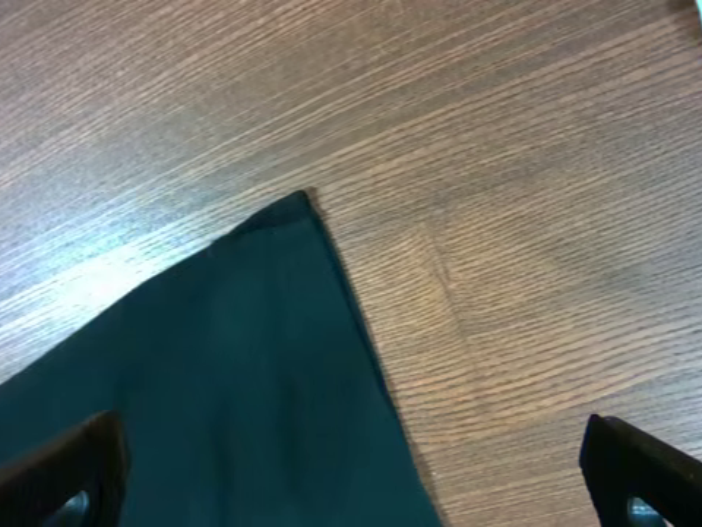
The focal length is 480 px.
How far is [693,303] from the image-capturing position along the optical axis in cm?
19.0

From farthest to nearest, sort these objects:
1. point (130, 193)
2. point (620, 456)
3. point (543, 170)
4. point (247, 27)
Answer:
point (130, 193), point (247, 27), point (543, 170), point (620, 456)

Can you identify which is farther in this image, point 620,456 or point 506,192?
point 506,192

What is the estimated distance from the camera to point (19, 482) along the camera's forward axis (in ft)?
0.219

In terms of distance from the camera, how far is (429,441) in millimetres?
224

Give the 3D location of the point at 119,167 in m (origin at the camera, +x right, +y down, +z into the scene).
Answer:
(-0.117, -0.049, 0.243)

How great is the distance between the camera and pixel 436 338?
21.7cm

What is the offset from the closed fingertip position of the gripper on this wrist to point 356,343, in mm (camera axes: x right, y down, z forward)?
(0, 3, 131)

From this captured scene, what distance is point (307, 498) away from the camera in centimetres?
24.1

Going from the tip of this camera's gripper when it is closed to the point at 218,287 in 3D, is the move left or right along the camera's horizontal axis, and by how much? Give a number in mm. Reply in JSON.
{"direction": "left", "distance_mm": 68}

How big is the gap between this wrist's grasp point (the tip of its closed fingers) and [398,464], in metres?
0.148

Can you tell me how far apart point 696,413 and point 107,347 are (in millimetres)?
286

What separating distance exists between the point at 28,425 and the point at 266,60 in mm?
243

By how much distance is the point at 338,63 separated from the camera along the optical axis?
21.1 centimetres

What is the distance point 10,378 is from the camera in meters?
0.276

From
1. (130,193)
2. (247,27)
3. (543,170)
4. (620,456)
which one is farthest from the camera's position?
(130,193)

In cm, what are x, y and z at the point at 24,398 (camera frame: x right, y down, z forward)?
(-18.6, 7.7, 27.4)

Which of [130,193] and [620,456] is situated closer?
[620,456]

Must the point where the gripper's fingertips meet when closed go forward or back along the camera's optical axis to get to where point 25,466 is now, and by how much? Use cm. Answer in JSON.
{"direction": "back", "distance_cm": 2.6}

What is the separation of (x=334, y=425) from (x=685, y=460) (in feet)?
0.589

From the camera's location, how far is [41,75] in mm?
247

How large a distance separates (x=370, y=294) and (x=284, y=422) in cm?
8.0

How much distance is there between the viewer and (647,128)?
0.611ft

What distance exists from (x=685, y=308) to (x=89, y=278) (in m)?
0.285

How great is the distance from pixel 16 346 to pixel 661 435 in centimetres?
33.3

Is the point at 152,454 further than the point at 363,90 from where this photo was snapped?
Yes

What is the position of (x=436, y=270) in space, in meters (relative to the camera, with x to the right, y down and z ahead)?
(0.039, 0.003, 0.213)
